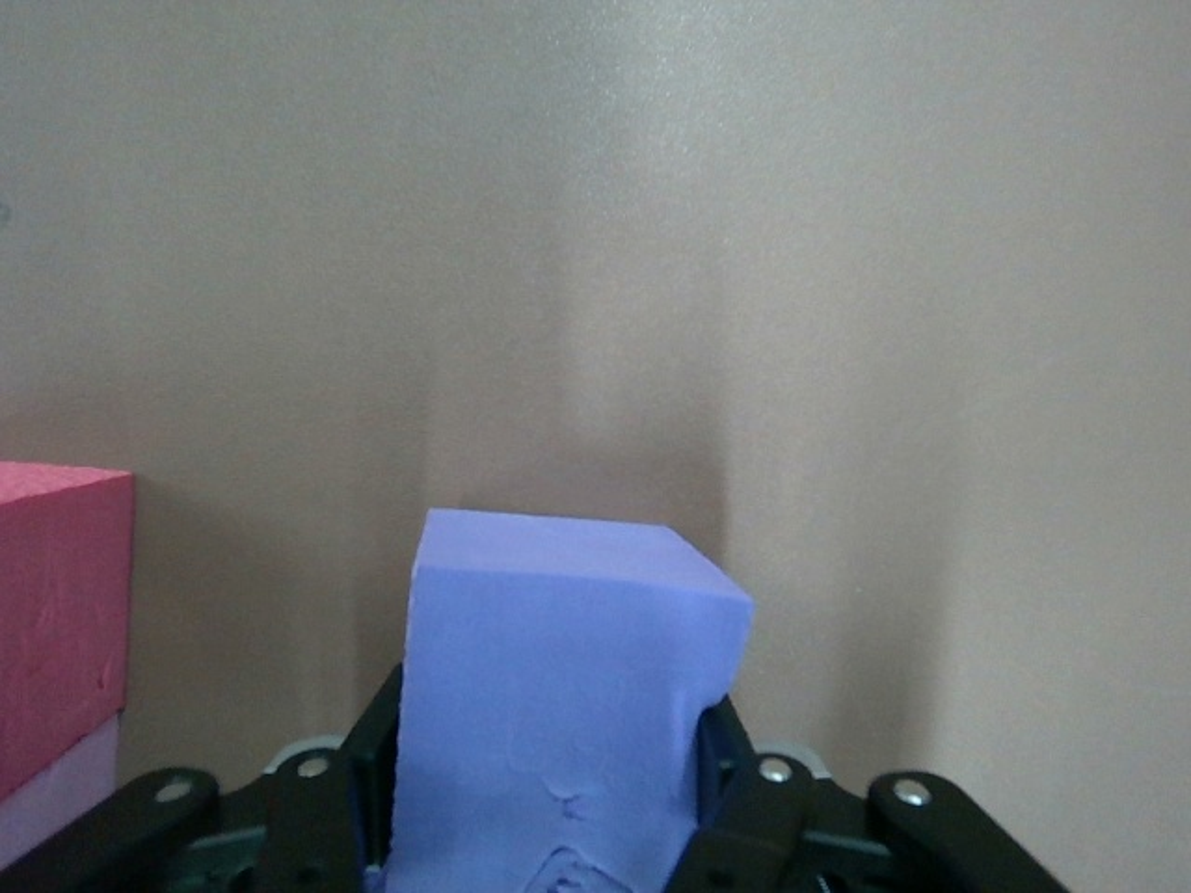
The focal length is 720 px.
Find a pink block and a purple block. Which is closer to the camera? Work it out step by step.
Pink block: at (64, 516), depth ≈ 14.9 cm
Purple block: at (572, 646), depth ≈ 11.9 cm
Comparison: 11.9 < 14.9
Closer to the camera: purple block
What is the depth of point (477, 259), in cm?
17.4
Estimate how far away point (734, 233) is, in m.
0.178
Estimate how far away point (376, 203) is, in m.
0.170
